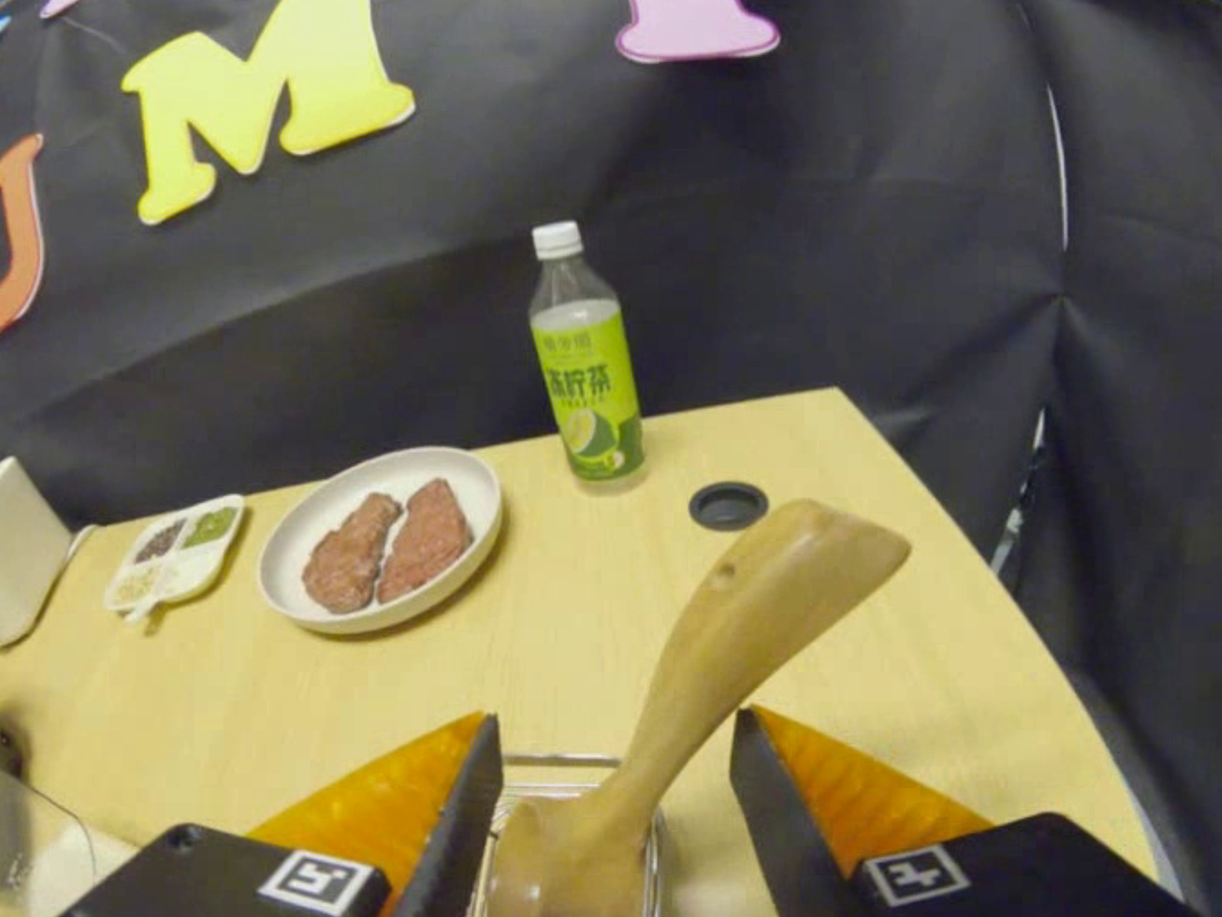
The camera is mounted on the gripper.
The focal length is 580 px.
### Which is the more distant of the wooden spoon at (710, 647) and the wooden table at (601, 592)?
wooden table

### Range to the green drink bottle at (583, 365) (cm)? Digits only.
36.6

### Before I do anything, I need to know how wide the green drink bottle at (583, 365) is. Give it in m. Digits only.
0.060

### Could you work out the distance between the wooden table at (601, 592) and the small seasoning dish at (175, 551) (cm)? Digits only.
43.9

